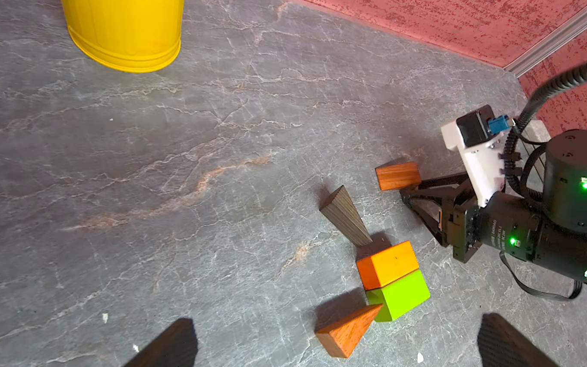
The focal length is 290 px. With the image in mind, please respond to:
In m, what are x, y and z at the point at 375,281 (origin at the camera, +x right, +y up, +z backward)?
(0.085, -0.093, -0.293)

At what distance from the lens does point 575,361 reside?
1.304ft

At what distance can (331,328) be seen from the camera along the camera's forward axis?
0.853ft

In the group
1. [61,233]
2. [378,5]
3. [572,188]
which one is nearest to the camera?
[572,188]

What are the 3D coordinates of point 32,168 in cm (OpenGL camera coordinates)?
(-18.9, 1.2, -24.8)

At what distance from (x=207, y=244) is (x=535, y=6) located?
771mm

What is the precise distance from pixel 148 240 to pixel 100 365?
7.9 cm

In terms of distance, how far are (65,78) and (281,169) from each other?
7.91 inches

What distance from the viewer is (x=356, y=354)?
0.285 meters

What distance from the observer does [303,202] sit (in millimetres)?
321

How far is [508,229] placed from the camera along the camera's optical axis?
263 mm

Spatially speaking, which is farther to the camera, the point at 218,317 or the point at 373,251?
the point at 373,251

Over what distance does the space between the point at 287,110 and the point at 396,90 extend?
215 mm

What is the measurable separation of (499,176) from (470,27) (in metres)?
0.457

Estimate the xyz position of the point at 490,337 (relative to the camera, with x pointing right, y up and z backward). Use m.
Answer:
(0.060, -0.044, -0.083)

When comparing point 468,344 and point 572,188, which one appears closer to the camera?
point 572,188

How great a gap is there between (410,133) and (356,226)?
0.699 ft

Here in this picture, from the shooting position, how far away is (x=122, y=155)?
0.273 m

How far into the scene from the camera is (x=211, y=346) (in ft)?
0.810

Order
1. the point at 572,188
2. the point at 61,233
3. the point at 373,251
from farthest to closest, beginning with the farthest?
the point at 373,251, the point at 61,233, the point at 572,188

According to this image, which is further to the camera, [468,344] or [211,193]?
[468,344]

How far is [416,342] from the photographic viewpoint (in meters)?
0.312

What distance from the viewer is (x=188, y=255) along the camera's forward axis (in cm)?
26.4
